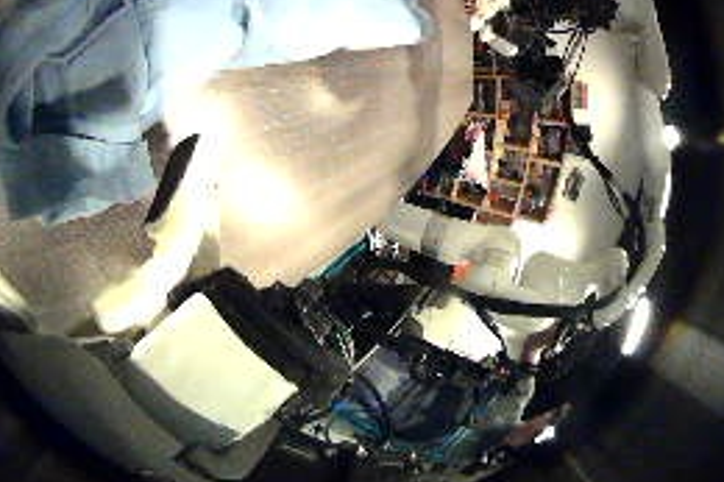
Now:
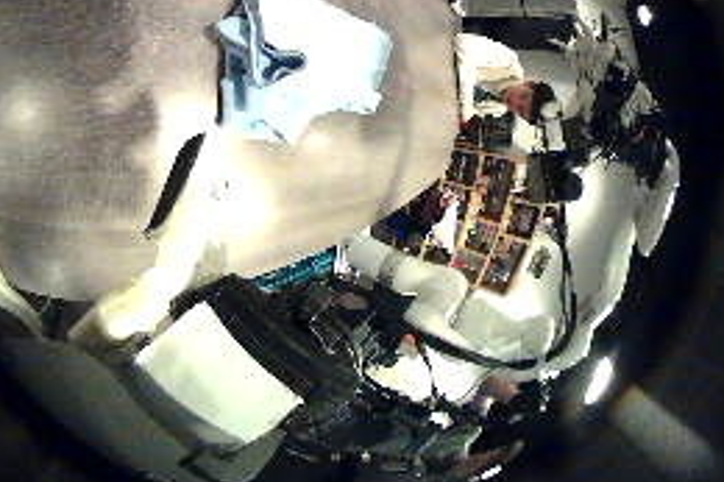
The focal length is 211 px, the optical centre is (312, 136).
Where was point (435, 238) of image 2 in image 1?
[468, 175]
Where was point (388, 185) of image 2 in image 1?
[416, 140]
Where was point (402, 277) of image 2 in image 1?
[451, 243]
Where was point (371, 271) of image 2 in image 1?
[412, 242]
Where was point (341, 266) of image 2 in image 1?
[376, 242]
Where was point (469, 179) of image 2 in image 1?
[490, 106]
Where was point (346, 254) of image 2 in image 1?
[381, 228]
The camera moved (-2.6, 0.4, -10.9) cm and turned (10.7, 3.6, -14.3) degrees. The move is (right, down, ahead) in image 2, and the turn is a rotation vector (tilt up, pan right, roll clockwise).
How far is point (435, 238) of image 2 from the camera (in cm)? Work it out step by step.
In image 1: (468, 175)
Lens distortion: too large to triangulate
Depth by eye ~ 140.4 cm
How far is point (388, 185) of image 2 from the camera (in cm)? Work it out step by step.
In image 1: (416, 140)
Lens distortion: small
With the camera's turn undone = (416, 140) rotated by (-10.7, -3.6, 14.3) degrees = (394, 203)
Disparity in y = 203 - 185 = 18 px
Pixels from centre = 203 - 136 = 67 px
Depth = (focal length * move down - pixels from centre * move ahead) / disparity = (211 * 0.4 - 67 * (-10.9)) / 18 = (84.4 - (-730.3)) / 18 = 814.7 / 18 = 45.3 cm
